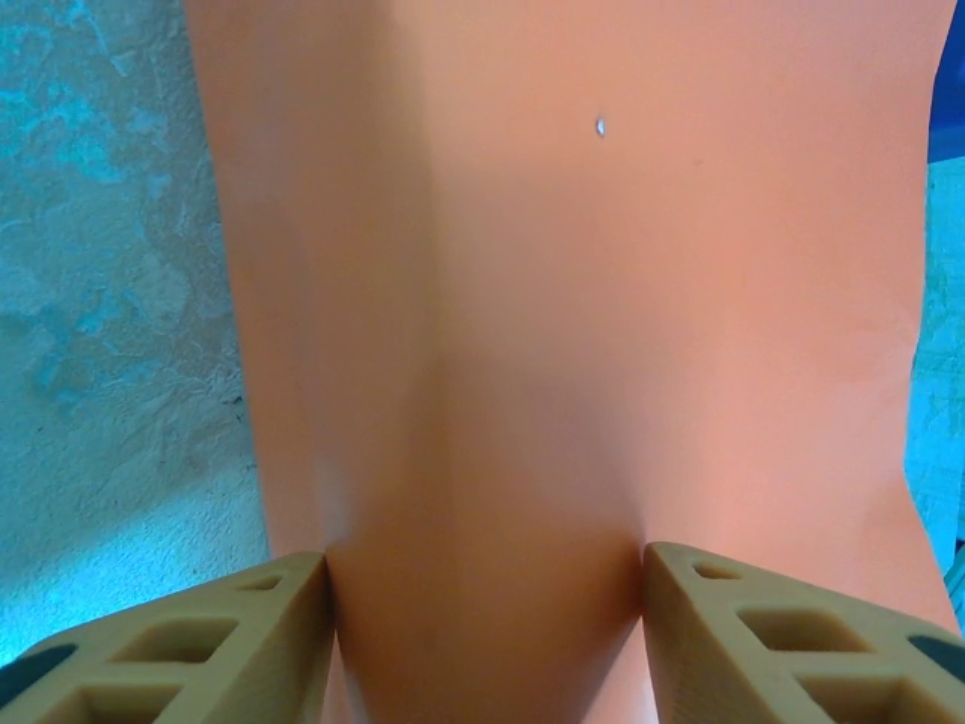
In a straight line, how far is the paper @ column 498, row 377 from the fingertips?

33 mm

